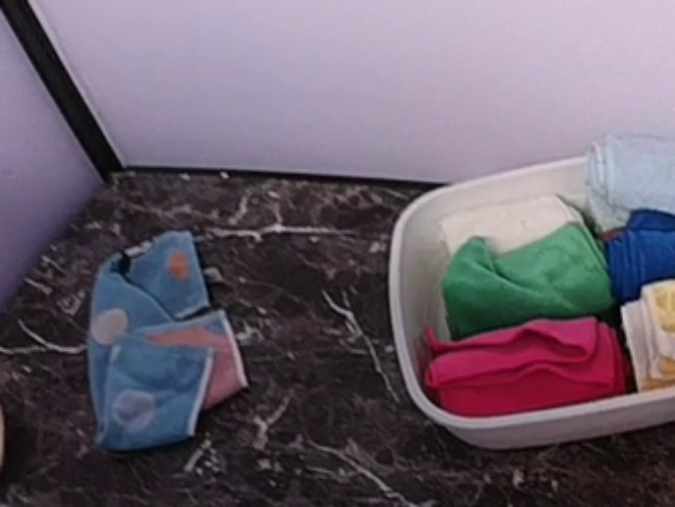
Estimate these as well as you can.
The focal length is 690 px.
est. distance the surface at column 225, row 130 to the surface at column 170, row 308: 0.280 meters
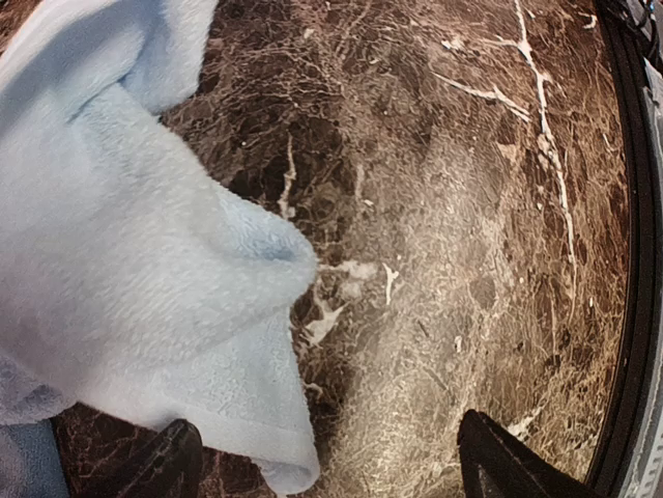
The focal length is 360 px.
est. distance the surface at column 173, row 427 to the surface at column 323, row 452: 0.081 meters
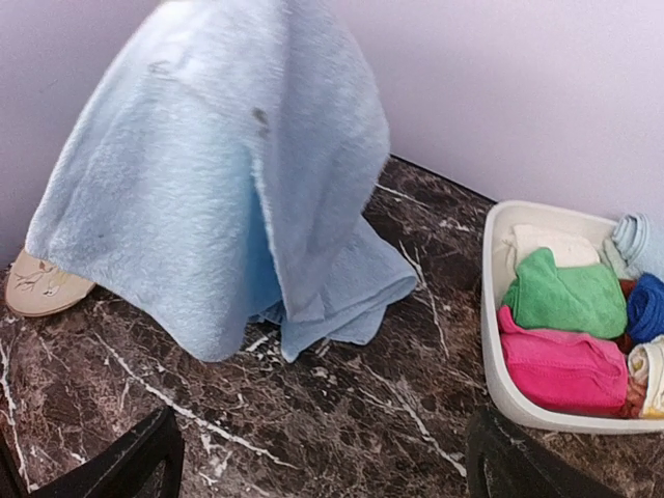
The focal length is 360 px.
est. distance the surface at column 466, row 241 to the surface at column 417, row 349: 0.183 meters
